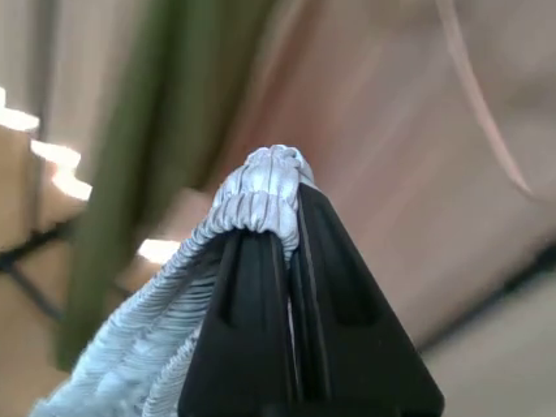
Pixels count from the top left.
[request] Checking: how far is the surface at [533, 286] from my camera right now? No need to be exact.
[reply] 69 centimeters
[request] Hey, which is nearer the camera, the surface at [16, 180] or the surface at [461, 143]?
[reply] The surface at [461, 143]
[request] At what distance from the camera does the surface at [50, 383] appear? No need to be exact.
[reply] 80 centimeters
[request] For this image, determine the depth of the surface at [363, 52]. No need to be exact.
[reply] 60 centimeters
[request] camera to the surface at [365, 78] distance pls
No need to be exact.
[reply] 62 centimeters
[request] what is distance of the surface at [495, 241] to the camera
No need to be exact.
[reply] 68 centimeters
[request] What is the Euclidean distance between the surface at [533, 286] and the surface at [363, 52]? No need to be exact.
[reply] 46 centimeters
